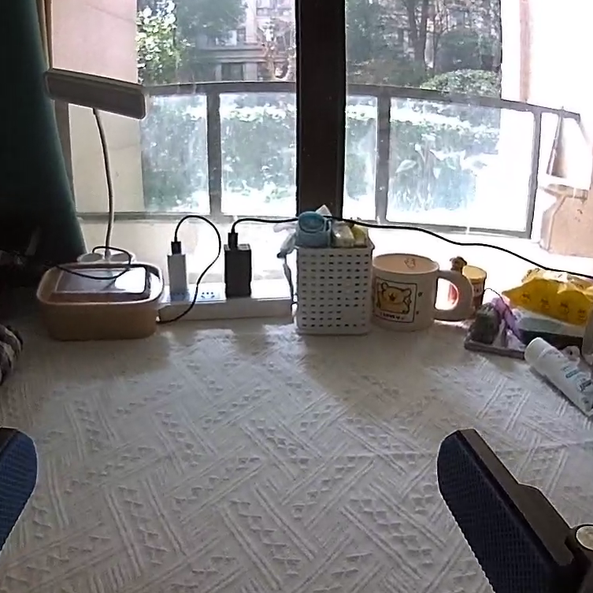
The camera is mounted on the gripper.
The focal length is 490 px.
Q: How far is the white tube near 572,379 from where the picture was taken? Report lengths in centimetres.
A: 41.5
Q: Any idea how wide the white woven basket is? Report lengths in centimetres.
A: 9.2
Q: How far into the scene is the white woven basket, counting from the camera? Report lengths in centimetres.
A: 57.7
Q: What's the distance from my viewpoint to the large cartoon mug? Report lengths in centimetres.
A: 57.9
